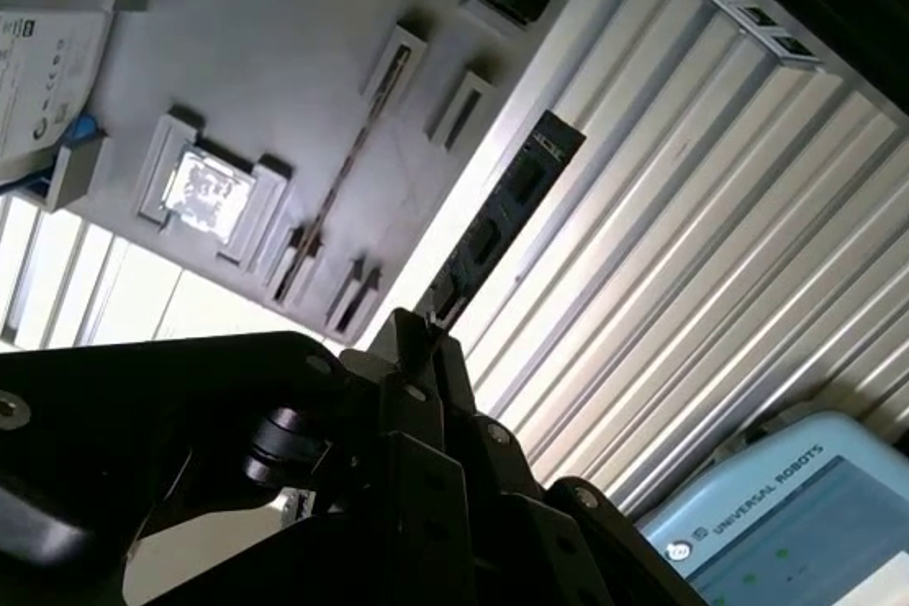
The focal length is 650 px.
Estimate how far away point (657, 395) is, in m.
0.39
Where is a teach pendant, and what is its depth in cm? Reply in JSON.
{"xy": [790, 549], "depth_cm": 40.5}
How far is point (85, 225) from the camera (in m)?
0.34
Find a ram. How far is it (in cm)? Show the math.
Location: (510, 205)
Endpoints: (434, 315), (564, 124)
Size in pixels = √((564 - 434)² + (315 - 124)²) = 231 px
True size ≈ 5.0 cm
Distance from the camera = focal length × true size / size in pixels = 650 × 5.0 / 231 = 14.1 cm
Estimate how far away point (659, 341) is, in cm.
37.0
